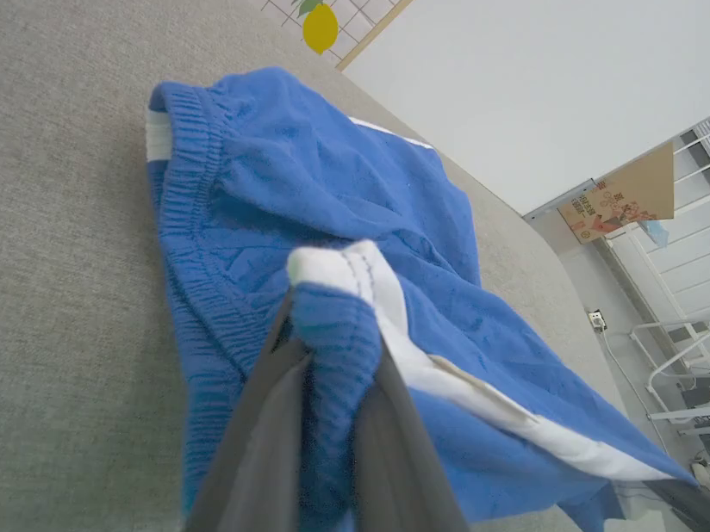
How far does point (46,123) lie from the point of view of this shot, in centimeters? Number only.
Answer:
14.3
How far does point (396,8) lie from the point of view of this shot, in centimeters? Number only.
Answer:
81.8
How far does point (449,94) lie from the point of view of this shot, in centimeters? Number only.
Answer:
123.7
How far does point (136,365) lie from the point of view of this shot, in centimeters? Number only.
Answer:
13.7
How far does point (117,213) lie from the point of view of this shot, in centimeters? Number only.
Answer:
15.2
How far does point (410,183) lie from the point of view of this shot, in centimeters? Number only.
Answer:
33.6
